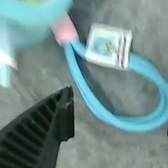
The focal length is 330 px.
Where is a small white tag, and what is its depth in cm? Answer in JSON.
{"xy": [109, 47], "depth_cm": 23.1}
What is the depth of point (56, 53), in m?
0.230
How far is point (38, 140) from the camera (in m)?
0.102
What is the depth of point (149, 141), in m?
0.231
